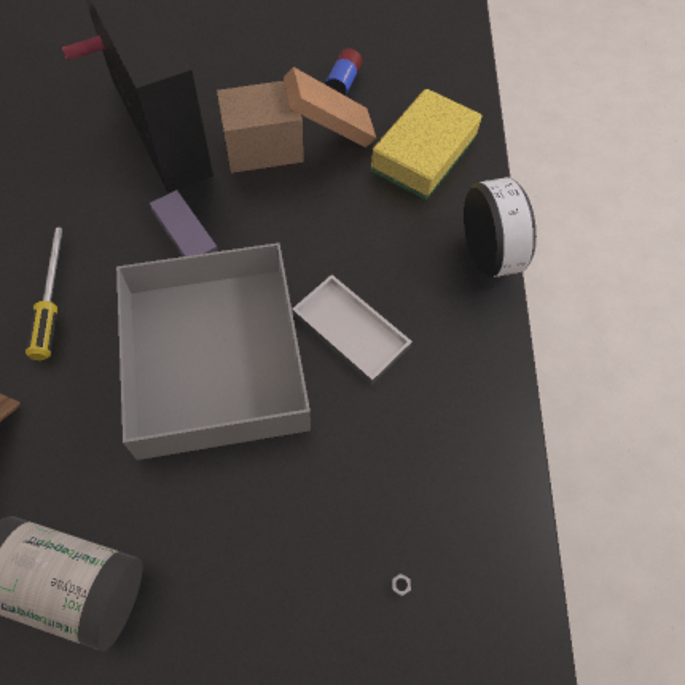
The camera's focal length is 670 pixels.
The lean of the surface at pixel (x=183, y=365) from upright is 90°.
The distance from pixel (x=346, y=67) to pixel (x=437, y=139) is 14.1 cm.
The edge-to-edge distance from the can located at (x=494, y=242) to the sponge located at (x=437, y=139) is 4.0 cm.
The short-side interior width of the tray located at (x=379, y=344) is 4.5 cm.
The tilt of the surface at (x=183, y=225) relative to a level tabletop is 0°.
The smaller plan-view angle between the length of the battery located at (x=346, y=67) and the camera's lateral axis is 70°.
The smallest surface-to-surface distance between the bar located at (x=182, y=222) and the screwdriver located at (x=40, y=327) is 8.5 cm.
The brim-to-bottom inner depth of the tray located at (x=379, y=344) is 0.8 cm.
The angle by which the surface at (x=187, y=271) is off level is 90°.
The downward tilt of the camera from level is 64°.
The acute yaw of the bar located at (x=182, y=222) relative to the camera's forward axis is 39°.
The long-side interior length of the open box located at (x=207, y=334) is 15.4 cm.
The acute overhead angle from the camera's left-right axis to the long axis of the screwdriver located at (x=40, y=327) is 86°.
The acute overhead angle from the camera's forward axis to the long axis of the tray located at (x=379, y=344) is 50°.
